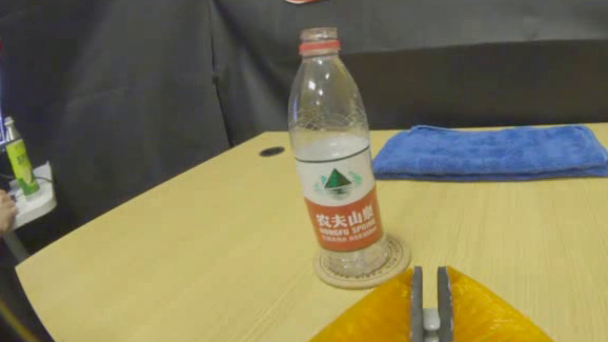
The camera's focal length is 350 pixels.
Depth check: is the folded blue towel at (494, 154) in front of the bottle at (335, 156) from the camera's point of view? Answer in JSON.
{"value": false}
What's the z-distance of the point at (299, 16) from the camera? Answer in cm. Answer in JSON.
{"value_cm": 79.0}
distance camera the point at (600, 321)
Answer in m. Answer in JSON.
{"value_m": 0.146}
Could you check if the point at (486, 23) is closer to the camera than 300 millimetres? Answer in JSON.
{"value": false}
